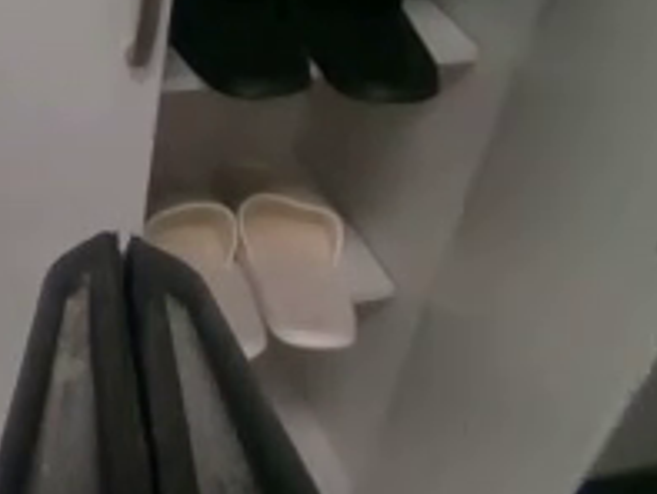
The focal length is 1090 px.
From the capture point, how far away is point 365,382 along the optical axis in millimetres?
949

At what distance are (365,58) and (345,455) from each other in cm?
43.3

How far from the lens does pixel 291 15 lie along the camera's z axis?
0.707 meters

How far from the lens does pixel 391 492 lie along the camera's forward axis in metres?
0.944

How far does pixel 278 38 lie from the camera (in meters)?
0.677

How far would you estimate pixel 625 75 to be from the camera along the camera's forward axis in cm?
65.2

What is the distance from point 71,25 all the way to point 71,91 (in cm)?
3.7

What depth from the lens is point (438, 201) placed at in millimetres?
811

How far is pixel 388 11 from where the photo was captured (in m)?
0.729

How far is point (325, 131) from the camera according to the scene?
941mm

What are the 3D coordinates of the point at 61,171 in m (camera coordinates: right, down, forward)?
(-0.138, -0.040, 0.564)

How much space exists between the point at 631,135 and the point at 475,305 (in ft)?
0.606

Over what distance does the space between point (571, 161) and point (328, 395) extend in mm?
375

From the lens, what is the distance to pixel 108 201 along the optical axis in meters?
0.592

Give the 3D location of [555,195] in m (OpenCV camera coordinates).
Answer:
(0.128, -0.029, 0.714)

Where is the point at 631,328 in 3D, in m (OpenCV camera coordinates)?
(0.166, 0.048, 0.692)
